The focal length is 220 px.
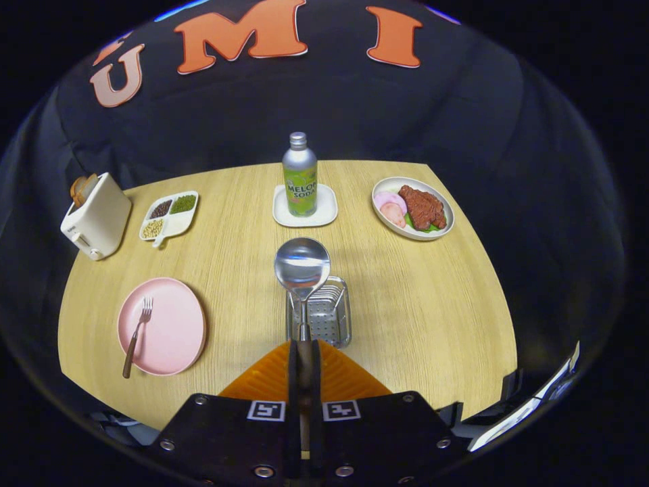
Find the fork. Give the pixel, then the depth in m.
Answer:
[138,335], 0.263 m

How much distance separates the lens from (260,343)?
29.5cm

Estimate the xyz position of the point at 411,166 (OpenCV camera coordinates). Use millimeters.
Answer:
(271, -273, 609)

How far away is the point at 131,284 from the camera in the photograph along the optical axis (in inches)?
13.15

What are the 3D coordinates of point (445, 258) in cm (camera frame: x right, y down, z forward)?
(24.4, 3.1, 39.9)

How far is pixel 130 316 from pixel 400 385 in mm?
493

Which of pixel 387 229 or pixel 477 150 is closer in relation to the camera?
pixel 387 229

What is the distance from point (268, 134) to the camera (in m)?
0.569

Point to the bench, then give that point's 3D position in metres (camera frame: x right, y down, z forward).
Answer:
(441, 304), at (0.209, 0.119, 0.337)

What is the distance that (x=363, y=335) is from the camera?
0.307 meters

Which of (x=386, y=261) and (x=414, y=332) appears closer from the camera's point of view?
(x=414, y=332)

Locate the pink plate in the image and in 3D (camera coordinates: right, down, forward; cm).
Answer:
(174, 331), at (-25.2, 17.1, 28.3)

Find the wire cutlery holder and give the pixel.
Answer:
[321, 314]

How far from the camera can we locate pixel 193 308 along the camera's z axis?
12.16 inches

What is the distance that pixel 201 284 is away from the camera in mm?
353

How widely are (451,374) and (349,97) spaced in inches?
29.09

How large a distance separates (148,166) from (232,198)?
496 millimetres

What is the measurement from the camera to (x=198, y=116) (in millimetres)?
470

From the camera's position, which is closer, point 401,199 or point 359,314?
point 359,314

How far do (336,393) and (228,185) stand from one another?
58.7cm

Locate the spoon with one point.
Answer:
(303,266)

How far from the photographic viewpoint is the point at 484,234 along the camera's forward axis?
0.740m
